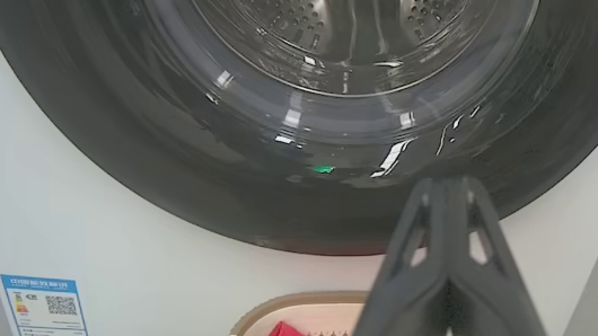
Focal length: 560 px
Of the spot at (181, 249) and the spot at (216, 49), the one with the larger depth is the spot at (181, 249).
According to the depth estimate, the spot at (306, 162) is 470mm from the camera.
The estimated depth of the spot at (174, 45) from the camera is 456mm.
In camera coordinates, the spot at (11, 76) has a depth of 465mm.
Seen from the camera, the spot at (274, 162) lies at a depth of 469mm.
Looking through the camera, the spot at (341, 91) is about 482mm away.
